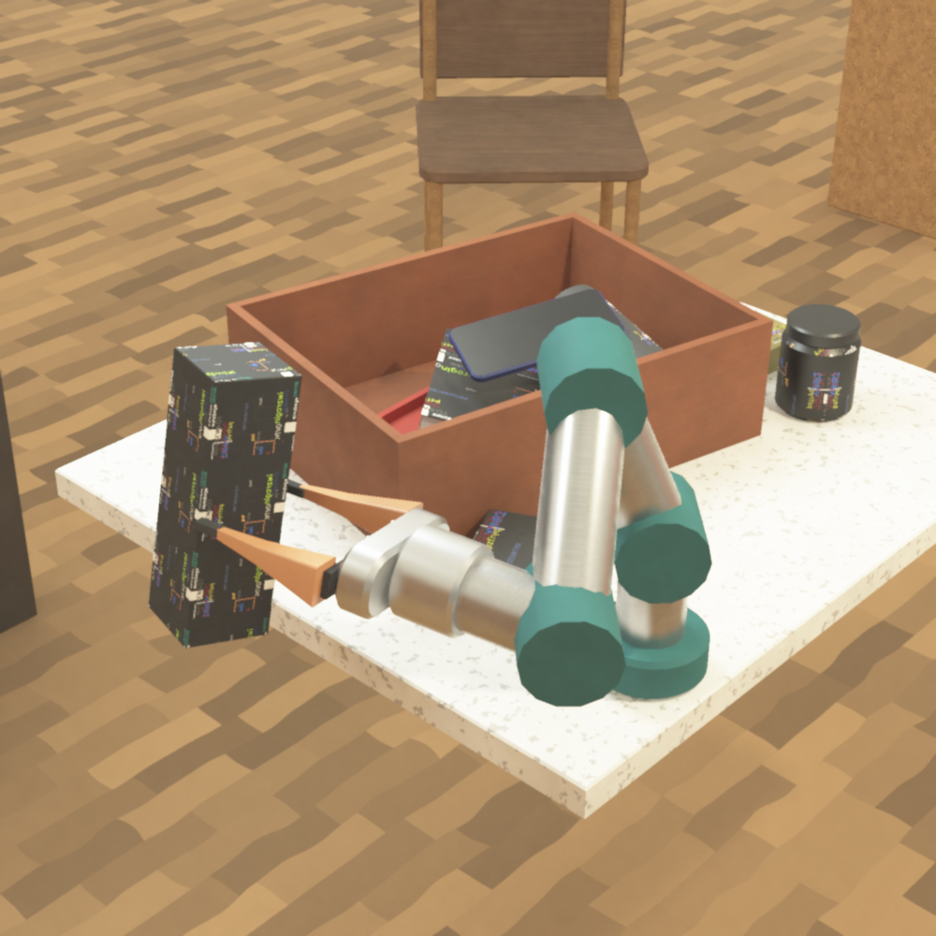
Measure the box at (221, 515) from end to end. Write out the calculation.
Actual size ≈ 21.8 cm
Opposite edges: (209, 644), (239, 344)
Apparent size = √((239 - 209)² + (644 - 344)²) = 301 px
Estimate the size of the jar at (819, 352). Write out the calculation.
Actual size ≈ 11.2 cm
Opposite edges: (812, 421), (825, 304)
Apparent size = √((825 - 812)² + (421 - 304)²) = 118 px
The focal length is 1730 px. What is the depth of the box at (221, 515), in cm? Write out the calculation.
Depth = focal length × actual size / apparent size = 1730 × 21.8 / 301 = 125.3 cm
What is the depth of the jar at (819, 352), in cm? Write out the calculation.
Depth = focal length × actual size / apparent size = 1730 × 11.2 / 118 = 164.2 cm
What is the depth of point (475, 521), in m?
1.466
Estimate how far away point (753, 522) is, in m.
1.501
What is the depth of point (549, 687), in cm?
111.9
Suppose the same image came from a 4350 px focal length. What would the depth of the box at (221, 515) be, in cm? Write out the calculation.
Depth = focal length × actual size / apparent size = 4350 × 21.8 / 301 = 315.0 cm
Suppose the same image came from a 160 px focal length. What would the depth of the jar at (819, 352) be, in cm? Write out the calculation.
Depth = focal length × actual size / apparent size = 160 × 11.2 / 118 = 15.2 cm
